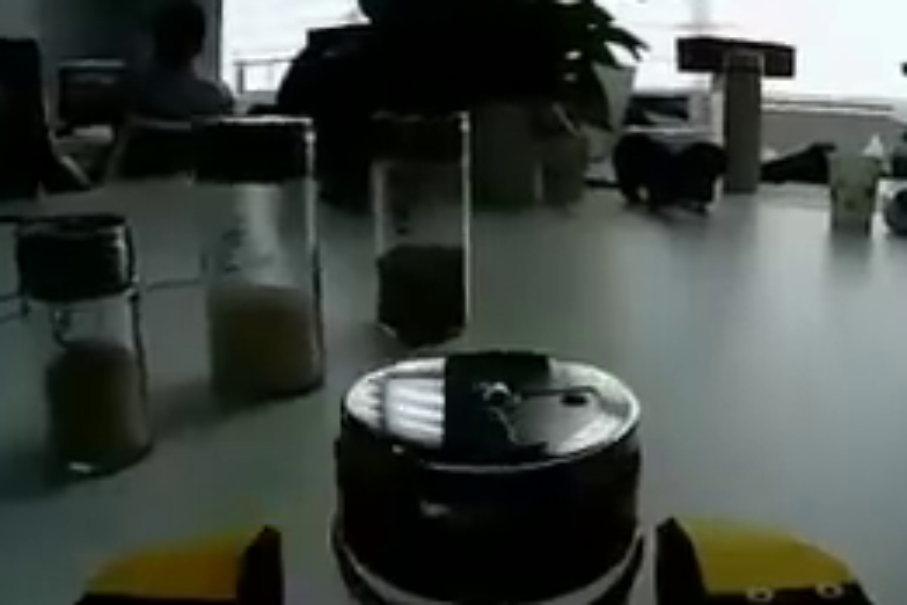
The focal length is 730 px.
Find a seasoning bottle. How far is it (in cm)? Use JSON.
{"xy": [255, 161], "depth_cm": 28.9}
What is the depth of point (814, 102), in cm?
216.1
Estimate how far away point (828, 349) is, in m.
0.373
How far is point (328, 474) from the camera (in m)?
0.243
